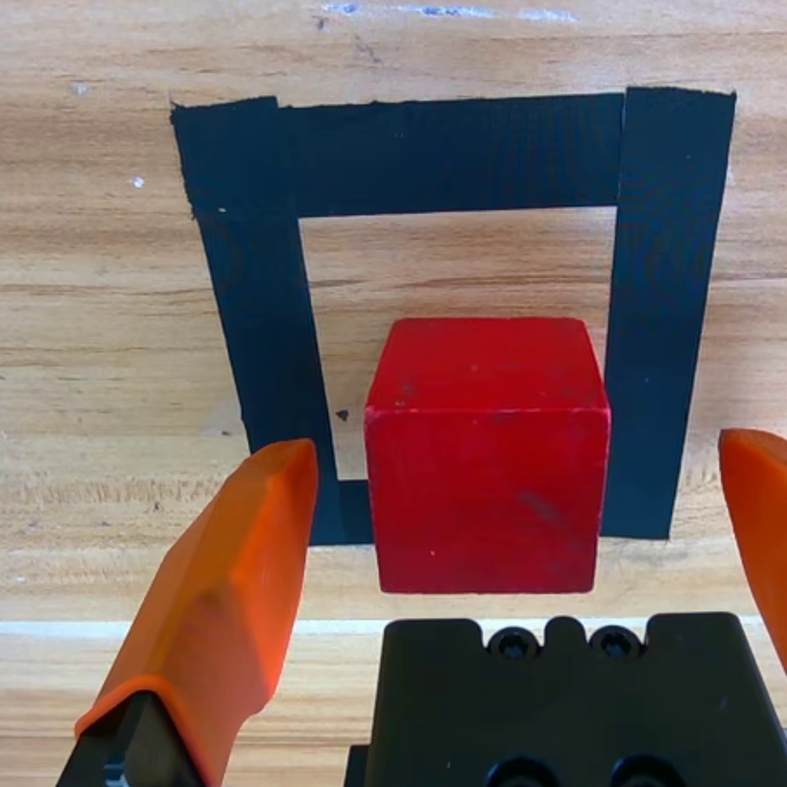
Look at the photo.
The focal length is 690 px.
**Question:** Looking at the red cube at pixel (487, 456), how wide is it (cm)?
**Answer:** 3.8 cm

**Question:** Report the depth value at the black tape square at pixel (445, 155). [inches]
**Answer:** 5.0 in

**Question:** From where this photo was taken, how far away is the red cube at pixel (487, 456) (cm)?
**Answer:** 10.8 cm

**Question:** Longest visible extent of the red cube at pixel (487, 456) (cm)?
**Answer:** 5.4 cm

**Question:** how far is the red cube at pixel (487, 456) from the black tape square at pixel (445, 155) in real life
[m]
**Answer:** 0.059 m

